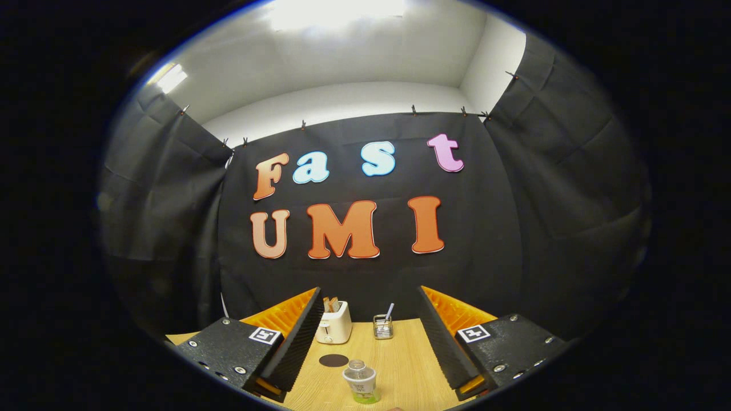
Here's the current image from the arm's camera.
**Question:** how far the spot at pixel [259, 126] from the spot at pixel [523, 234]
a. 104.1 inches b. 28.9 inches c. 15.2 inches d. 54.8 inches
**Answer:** a

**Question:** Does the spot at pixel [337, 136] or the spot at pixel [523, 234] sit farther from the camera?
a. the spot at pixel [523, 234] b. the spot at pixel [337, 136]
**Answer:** b

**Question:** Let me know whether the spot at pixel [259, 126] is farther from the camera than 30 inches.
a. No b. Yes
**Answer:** b

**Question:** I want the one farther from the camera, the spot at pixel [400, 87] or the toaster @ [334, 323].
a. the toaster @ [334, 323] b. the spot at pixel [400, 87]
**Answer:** b

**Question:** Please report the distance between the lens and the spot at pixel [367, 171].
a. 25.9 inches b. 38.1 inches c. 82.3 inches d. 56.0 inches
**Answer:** b

